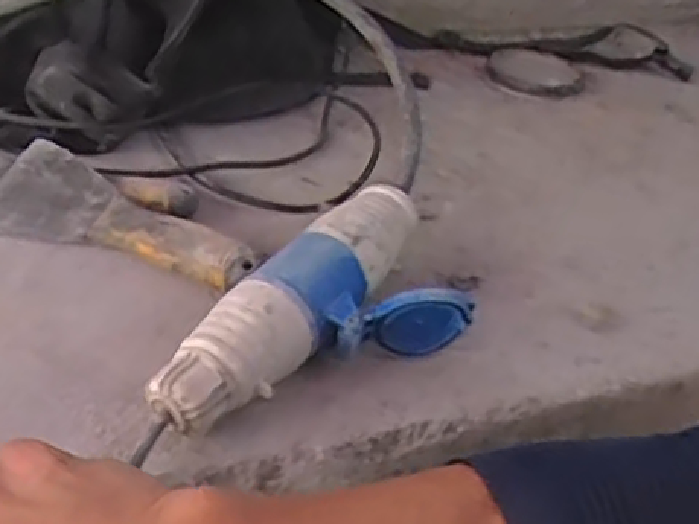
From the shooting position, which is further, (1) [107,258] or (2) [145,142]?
(2) [145,142]

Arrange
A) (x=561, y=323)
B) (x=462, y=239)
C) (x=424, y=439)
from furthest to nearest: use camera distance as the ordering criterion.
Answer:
1. (x=462, y=239)
2. (x=561, y=323)
3. (x=424, y=439)

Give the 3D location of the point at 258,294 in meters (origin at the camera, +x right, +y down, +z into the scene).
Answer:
(-0.043, 0.015, 0.408)

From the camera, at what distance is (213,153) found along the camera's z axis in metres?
0.635

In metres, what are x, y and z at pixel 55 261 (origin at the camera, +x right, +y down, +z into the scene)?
(-0.168, 0.000, 0.495)

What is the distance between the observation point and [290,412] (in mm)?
416

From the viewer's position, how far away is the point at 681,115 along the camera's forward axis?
785 mm

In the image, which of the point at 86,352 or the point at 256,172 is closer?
the point at 86,352

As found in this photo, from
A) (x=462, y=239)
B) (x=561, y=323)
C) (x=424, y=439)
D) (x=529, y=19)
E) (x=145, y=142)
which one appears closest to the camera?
(x=424, y=439)

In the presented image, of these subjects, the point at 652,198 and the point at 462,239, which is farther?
the point at 652,198

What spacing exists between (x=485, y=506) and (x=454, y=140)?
43.8 cm

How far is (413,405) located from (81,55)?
0.339 metres

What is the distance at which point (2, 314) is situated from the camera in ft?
1.473

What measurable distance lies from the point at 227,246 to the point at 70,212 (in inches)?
4.12

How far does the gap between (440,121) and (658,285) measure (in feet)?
0.801

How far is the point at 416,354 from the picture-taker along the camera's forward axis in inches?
17.83

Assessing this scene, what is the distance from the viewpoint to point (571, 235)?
1.925 feet

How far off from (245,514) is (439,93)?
0.575 m

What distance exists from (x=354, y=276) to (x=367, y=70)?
352 mm

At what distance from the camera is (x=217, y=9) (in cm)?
62.6

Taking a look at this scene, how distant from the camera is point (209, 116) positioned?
0.662 m

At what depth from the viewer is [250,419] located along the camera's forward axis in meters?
0.407

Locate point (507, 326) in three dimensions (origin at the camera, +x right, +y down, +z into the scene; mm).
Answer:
(88, 36, 491)
